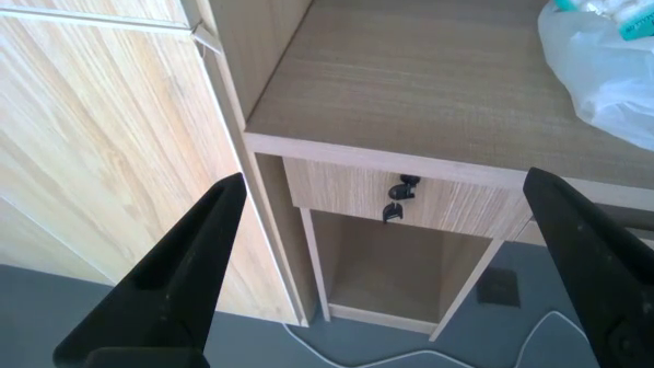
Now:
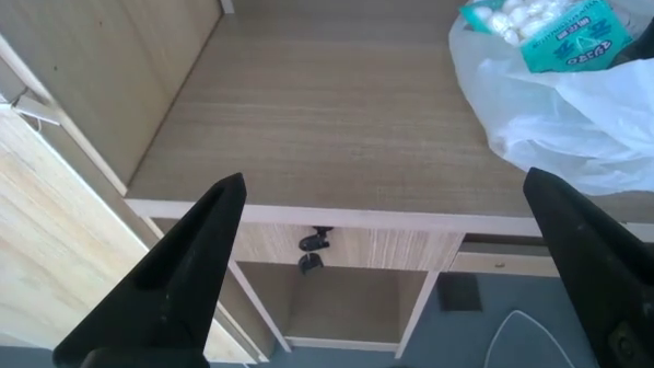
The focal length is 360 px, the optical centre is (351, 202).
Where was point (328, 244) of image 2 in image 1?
[413, 196]
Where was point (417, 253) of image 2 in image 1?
[490, 217]
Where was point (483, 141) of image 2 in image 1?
[569, 113]
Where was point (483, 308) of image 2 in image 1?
[521, 304]
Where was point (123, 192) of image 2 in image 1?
[242, 127]
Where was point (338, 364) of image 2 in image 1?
[374, 338]
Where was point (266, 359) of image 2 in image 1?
[306, 324]
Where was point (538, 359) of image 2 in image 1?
[574, 360]
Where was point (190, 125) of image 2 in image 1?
[298, 78]
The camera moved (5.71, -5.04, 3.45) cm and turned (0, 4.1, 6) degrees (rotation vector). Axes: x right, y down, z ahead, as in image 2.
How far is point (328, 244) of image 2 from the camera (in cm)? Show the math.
Same point in image 1: (413, 196)
Lens distortion: small
Corrected for the turn = (413, 196) rotated by (0, -4.1, -6) degrees = (386, 191)
Parallax in x = 386 − 328 = 58 px
Pixels from centre = 386 − 351 = 35 px
Depth = (focal length × move right − pixels from centre × move ahead) / parallax = (360 × 5.71 − 35 × 3.45) / 58 = (2055.6 − 120.75) / 58 = 1934.85 / 58 = 33.4 cm
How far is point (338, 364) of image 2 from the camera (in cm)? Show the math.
Same point in image 1: (374, 338)
Lens distortion: small
Corrected for the turn = (374, 338) rotated by (0, -4.1, -6) degrees = (362, 336)
Parallax in y = 336 − 364 = -28 px
Pixels from centre = 336 − 202 = 134 px
Depth = (focal length × move down − pixels from centre × move ahead) / parallax = (360 × (-5.04) − 134 × 3.45) / (-28) = (-1814.4 − 462.3) / (-28) = -2276.7 / (-28) = 81.3 cm
